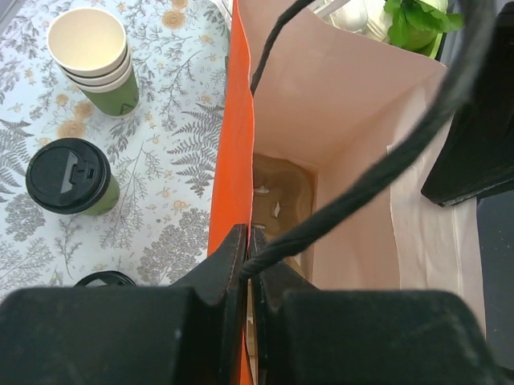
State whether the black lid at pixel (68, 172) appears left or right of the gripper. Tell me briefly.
I'm going with left.
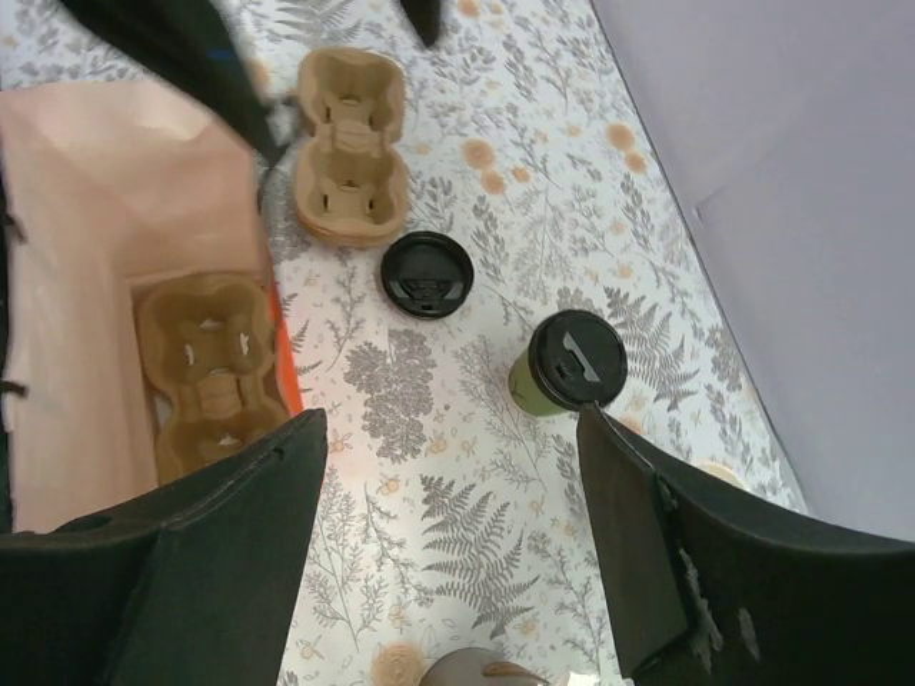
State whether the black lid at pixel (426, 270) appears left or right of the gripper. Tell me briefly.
I'm going with left.
